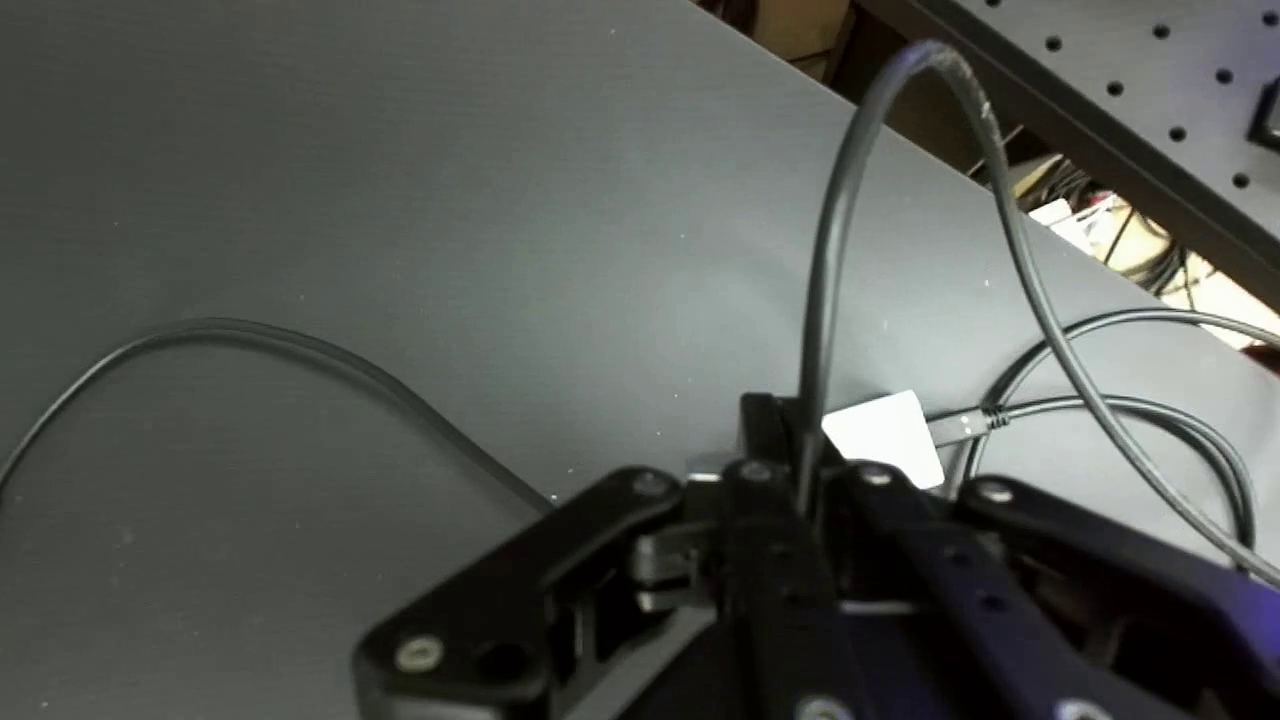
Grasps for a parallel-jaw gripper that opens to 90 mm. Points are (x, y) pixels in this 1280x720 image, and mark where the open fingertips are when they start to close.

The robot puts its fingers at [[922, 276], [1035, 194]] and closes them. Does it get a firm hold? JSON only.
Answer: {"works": false, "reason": "off_balance"}

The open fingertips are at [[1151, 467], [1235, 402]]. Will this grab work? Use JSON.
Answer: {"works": false, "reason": "misses"}

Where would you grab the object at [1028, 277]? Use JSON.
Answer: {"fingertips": [[1002, 419], [1104, 343]]}

